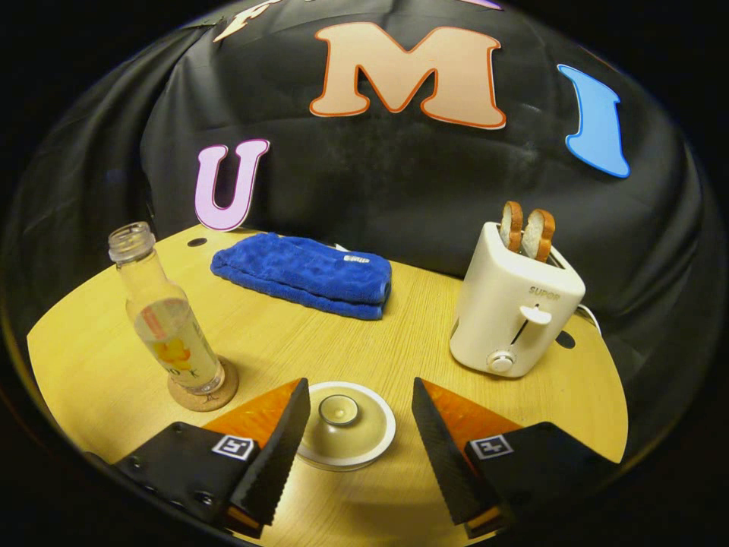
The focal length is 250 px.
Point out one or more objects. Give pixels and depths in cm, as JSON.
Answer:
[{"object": "coaster", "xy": [205, 400], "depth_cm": 19.1}]

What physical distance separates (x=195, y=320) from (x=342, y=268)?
0.271m

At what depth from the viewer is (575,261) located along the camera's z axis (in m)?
0.350

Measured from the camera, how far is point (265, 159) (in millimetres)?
522

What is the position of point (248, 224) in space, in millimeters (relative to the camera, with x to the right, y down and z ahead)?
(-342, -166, 653)

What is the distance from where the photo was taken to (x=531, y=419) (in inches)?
7.64

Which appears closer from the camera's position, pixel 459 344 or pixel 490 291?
pixel 490 291

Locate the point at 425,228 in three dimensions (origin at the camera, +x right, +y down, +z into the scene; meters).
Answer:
(0.125, -0.105, 0.482)

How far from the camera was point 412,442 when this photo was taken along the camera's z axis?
0.613ft

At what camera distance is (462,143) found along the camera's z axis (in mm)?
364

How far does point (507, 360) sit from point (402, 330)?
162mm

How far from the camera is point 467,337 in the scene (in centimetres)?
26.5

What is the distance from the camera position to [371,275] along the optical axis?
0.393m

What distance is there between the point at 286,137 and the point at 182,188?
1.366 feet

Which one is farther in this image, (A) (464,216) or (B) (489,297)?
(A) (464,216)

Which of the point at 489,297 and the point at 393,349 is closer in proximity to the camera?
the point at 489,297

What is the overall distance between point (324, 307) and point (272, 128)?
48.9 cm

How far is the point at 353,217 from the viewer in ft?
1.759
